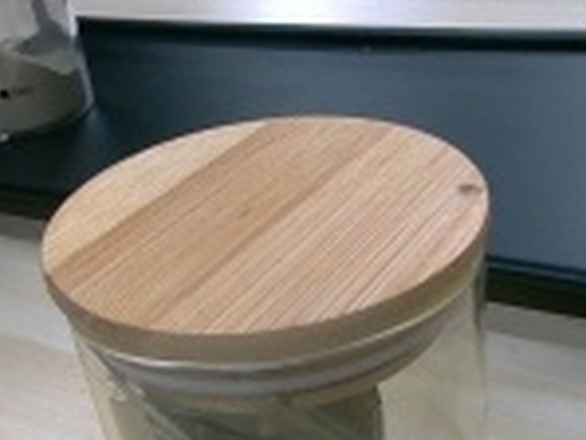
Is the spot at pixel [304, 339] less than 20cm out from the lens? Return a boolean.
true
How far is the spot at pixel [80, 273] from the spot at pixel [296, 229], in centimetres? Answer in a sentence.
Measured point to point, the spot at pixel [80, 273] and the spot at pixel [296, 229] are 3.2cm apart.
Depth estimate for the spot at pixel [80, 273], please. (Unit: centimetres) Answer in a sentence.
From the lens, the spot at pixel [80, 273] is about 12.3cm away.
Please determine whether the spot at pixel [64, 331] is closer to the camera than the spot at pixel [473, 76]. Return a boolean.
true
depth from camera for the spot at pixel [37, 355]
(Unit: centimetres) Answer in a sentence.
The spot at pixel [37, 355] lies at roughly 25.4cm from the camera.
